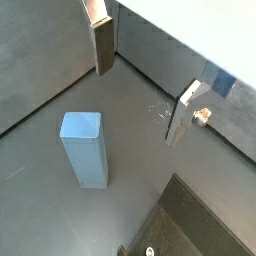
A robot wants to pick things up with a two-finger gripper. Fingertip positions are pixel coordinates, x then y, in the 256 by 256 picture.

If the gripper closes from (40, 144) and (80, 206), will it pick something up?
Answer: No

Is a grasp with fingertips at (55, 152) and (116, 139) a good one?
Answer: Yes

